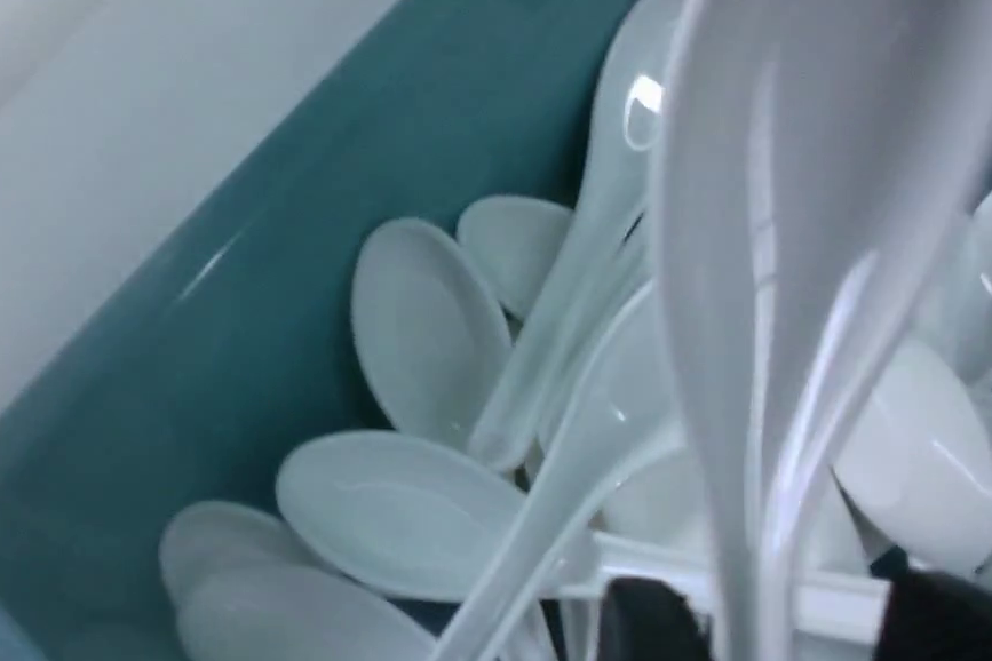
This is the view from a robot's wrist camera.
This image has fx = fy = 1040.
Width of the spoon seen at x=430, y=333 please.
About 4 cm
